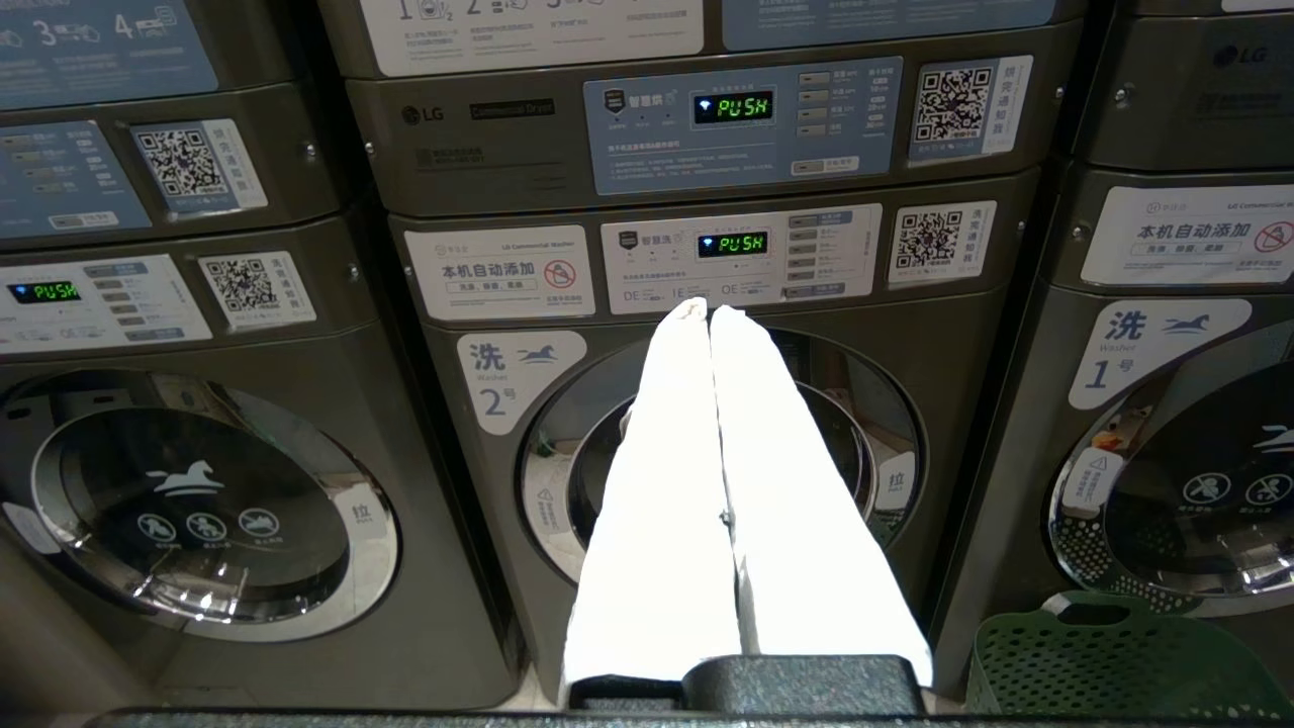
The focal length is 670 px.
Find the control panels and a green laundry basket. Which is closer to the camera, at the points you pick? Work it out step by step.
Control panels: pixel (743, 132), depth ≈ 61.2 cm
Green laundry basket: pixel (1111, 666), depth ≈ 104.9 cm
Comparison: 61.2 < 104.9
Answer: control panels
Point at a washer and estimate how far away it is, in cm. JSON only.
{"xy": [839, 354], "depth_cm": 77.1}
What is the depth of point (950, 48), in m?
0.576
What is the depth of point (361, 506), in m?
0.927
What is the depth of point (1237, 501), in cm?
86.9
